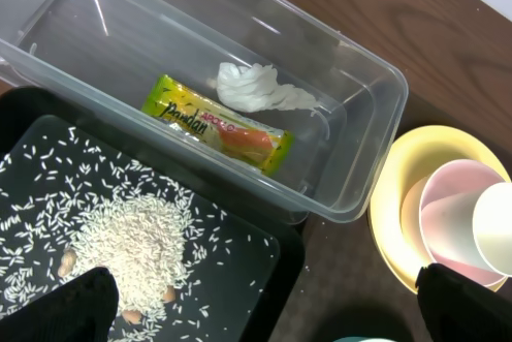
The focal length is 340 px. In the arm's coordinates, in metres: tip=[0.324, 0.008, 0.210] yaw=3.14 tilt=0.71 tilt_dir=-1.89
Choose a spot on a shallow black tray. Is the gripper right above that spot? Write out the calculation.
Shallow black tray: at (25, 103)
Where the gripper would land: (200, 251)
Error right in the image ≈ -0.149 m
Error up in the image ≈ 0.119 m
Image right, in the arm's axes = (cos(yaw), sin(yaw)) = (cos(3.14), sin(3.14)) = (-1.000, 0.002)
Image up, in the arm's axes = (-sin(yaw), cos(yaw)) = (-0.002, -1.000)
Move = error right * image right + error up * image up = -0.149 * (-1.000, 0.002) + 0.119 * (-0.002, -1.000) = (0.149, -0.119) m
Target = tip + move = (0.324, 0.008) + (0.149, -0.119) = (0.473, -0.111) m
Distance to move = sqrt(0.149^2 + (-0.119)^2) = 0.191 m
Lined up (within 0.02 m)? 0.191 >= 0.02, so no
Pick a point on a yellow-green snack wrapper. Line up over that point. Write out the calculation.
Yellow-green snack wrapper: at (247, 140)
Where the gripper would land: (200, 251)
Error right in the image ≈ 0.037 m
Error up in the image ≈ 0.101 m
Image right, in the arm's axes = (cos(yaw), sin(yaw)) = (cos(3.14), sin(3.14)) = (-1.000, 0.002)
Image up, in the arm's axes = (-sin(yaw), cos(yaw)) = (-0.002, -1.000)
Move = error right * image right + error up * image up = 0.037 * (-1.000, 0.002) + 0.101 * (-0.002, -1.000) = (-0.037, -0.101) m
Target = tip + move = (0.324, 0.008) + (-0.037, -0.101) = (0.287, -0.093) m
Distance to move = sqrt((-0.037)^2 + (-0.101)^2) = 0.108 m
Lined up before moving (within 0.02 m)? 0.108 >= 0.02, so no
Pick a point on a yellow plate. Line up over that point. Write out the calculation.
Yellow plate: at (430, 145)
Where the gripper would land: (200, 251)
Error right in the image ≈ 0.243 m
Error up in the image ≈ 0.113 m
Image right, in the arm's axes = (cos(yaw), sin(yaw)) = (cos(3.14), sin(3.14)) = (-1.000, 0.002)
Image up, in the arm's axes = (-sin(yaw), cos(yaw)) = (-0.002, -1.000)
Move = error right * image right + error up * image up = 0.243 * (-1.000, 0.002) + 0.113 * (-0.002, -1.000) = (-0.243, -0.113) m
Target = tip + move = (0.324, 0.008) + (-0.243, -0.113) = (0.081, -0.105) m
Distance to move = sqrt((-0.243)^2 + (-0.113)^2) = 0.268 m
Lined up before moving (within 0.02 m)? 0.268 >= 0.02, so no
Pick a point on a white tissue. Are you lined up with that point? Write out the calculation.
White tissue: at (249, 91)
Where the gripper would land: (200, 251)
Error right in the image ≈ 0.034 m
Error up in the image ≈ 0.142 m
Image right, in the arm's axes = (cos(yaw), sin(yaw)) = (cos(3.14), sin(3.14)) = (-1.000, 0.002)
Image up, in the arm's axes = (-sin(yaw), cos(yaw)) = (-0.002, -1.000)
Move = error right * image right + error up * image up = 0.034 * (-1.000, 0.002) + 0.142 * (-0.002, -1.000) = (-0.034, -0.142) m
Target = tip + move = (0.324, 0.008) + (-0.034, -0.142) = (0.290, -0.134) m
Distance to move = sqrt((-0.034)^2 + (-0.142)^2) = 0.146 m
Lined up (within 0.02 m)? 0.146 >= 0.02, so no
